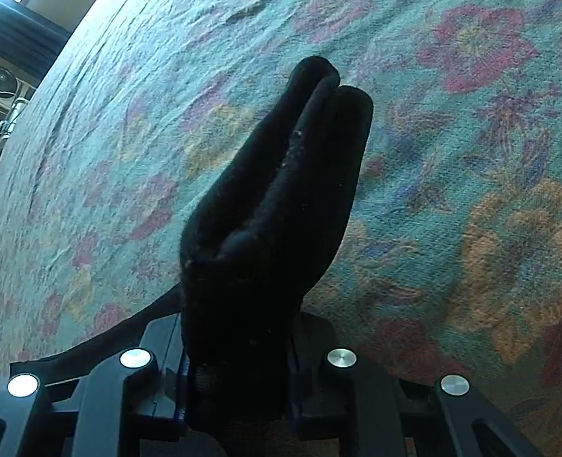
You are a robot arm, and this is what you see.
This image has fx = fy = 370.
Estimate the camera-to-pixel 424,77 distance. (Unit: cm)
23.5

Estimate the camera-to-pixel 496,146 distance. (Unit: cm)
18.9

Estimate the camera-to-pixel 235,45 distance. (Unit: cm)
38.8

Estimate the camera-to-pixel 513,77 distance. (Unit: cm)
19.4

